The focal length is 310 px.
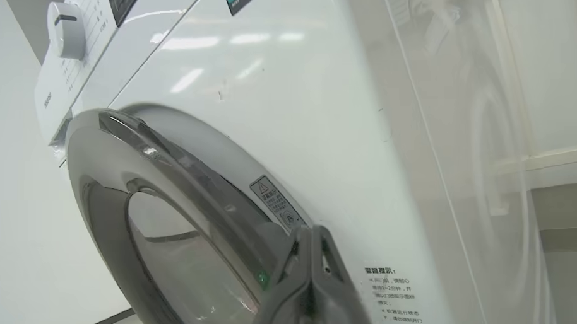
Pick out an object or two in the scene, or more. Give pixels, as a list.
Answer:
- round dial (65,31)
- door (106,166)
- warning sticker (276,200)

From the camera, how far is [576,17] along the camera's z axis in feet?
2.192

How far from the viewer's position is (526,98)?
2.542 feet

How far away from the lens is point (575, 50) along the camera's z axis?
686mm

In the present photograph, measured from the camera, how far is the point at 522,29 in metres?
0.736

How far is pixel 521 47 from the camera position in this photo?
75.0cm

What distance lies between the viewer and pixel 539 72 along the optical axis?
0.741m
